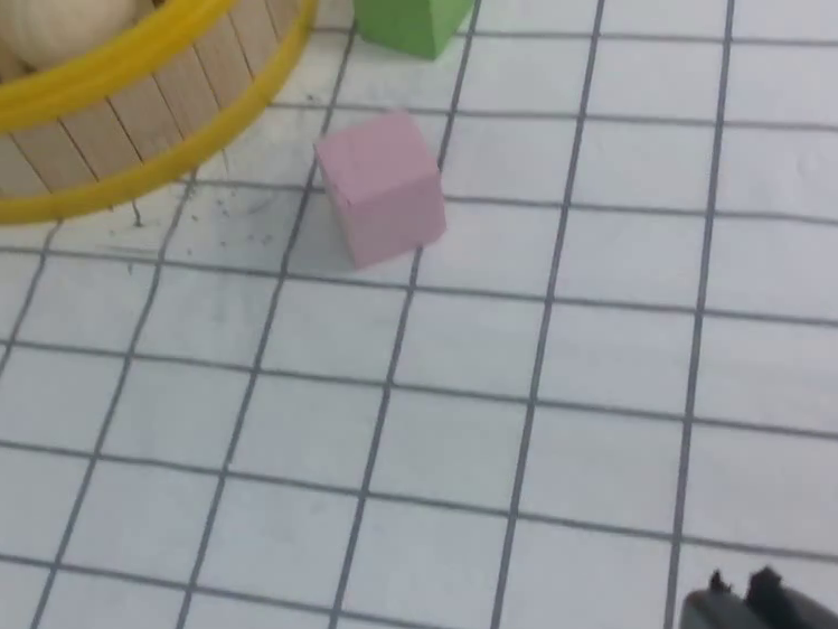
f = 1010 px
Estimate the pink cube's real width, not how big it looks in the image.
36 millimeters

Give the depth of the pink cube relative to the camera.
333 millimeters

